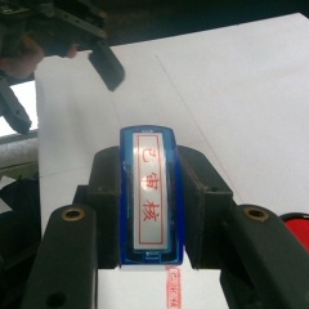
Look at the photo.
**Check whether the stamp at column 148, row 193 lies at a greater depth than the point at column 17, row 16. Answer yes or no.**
no

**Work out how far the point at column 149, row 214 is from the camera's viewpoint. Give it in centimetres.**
about 8.1 centimetres

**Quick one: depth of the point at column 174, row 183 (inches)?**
about 3.4 inches

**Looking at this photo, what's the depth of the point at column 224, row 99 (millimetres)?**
about 392 millimetres

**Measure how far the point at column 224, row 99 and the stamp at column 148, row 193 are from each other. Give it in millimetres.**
about 335 millimetres

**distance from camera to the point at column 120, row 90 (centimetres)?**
about 40.3 centimetres

